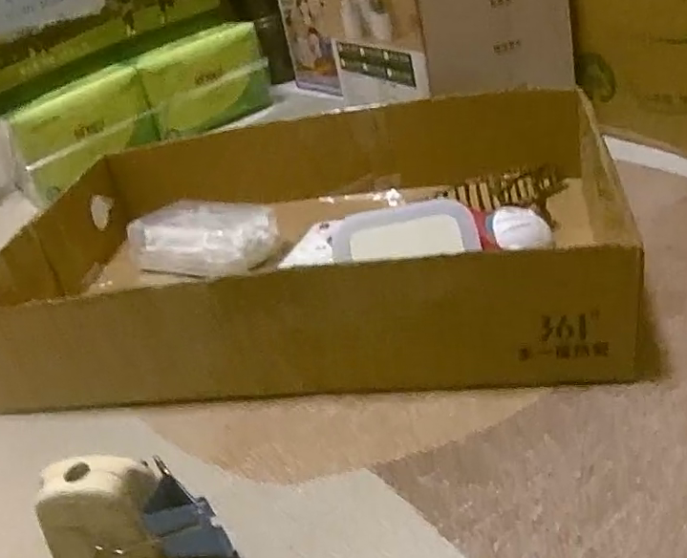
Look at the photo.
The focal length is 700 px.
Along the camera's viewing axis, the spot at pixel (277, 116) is seventy-one centimetres out.
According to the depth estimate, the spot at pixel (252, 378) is thirty-one centimetres from the camera.
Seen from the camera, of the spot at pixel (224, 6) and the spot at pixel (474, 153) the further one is the spot at pixel (224, 6).
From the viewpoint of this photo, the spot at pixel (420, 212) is thirty-two centimetres away.
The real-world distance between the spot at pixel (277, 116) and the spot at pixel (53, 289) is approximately thirty-five centimetres.
